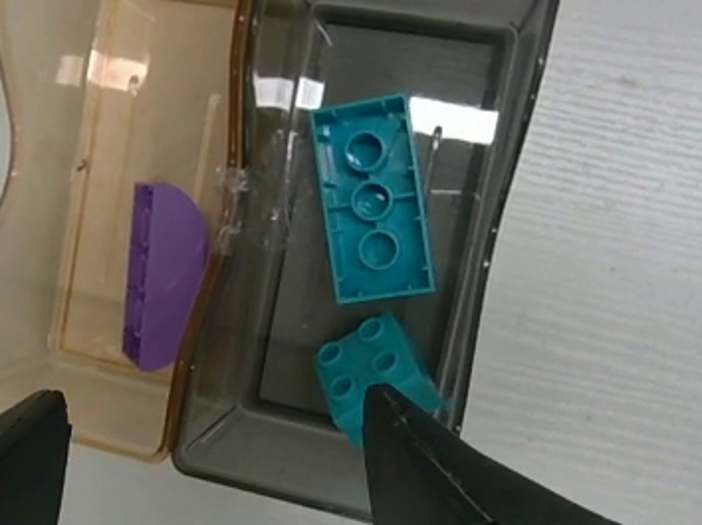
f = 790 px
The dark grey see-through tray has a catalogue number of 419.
Can you tell how far the purple lego at column 161, row 274 is from the camera?
0.253 m
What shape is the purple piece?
Roughly a half circle
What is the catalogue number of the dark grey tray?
419
Determine whether pixel column 199, row 254 is located at a distance greater than 0.2 m from the camera.
yes
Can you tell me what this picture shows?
Two see-through trays sit side by side on a pale surface, one holding a purple toy block and the other two teal ones, with dark gripper fingers at the bottom edge.
